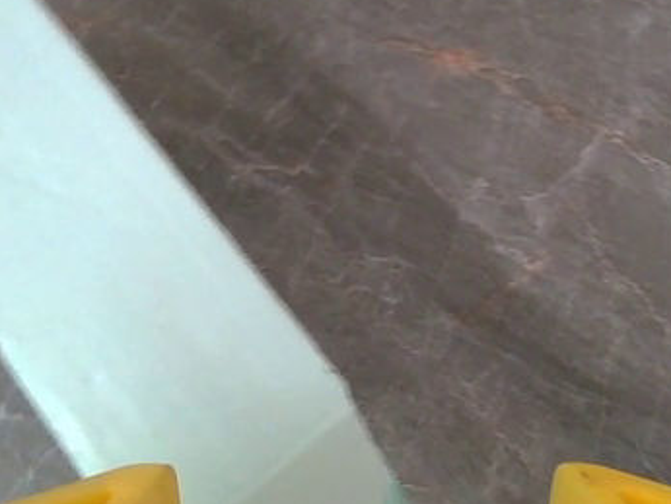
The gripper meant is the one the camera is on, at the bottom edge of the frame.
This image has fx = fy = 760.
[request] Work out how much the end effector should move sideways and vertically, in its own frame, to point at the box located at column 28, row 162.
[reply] left: 2.3 inches, then up: 0.9 inches
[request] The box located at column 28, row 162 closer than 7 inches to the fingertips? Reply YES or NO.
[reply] YES
